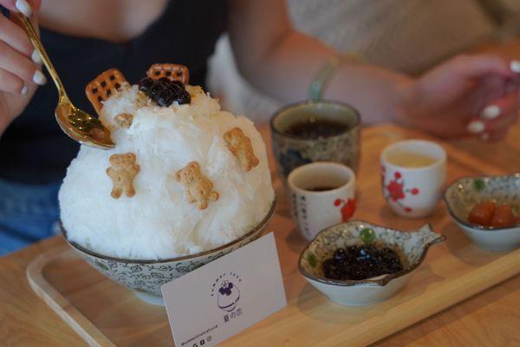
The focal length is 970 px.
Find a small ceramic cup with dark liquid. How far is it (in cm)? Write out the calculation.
Pixel: (315, 134)
Endpoints: (272, 140), (359, 130)
Apparent span = √((359 − 272)² + (140 − 130)²) = 88 px
Real span ≈ 8.4 cm
Depth = focal length × real span / apparent span = 970 × 8.4 / 88 = 92.6 cm
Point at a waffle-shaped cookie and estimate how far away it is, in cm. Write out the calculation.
Pixel: (104, 88)
Endpoints: (90, 102), (120, 71)
Apparent span = √((120 − 90)² + (102 − 71)²) = 43 px
Real span ≈ 3.4 cm
Depth = focal length × real span / apparent span = 970 × 3.4 / 43 = 76.7 cm
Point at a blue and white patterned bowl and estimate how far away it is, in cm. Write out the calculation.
Pixel: (160, 269)
Endpoints: (103, 274), (264, 229)
Apparent span = √((264 − 103)² + (274 − 229)²) = 167 px
Real span ≈ 12.6 cm
Depth = focal length × real span / apparent span = 970 × 12.6 / 167 = 73.2 cm
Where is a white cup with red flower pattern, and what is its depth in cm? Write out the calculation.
Pixel: (413, 176)
Endpoints: (411, 217), (415, 140)
Apparent span = √((415 − 411)² + (217 − 140)²) = 77 px
Real span ≈ 7.0 cm
Depth = focal length × real span / apparent span = 970 × 7.0 / 77 = 88.2 cm
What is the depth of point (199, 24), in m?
1.08
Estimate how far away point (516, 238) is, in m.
0.81
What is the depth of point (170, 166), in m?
0.72
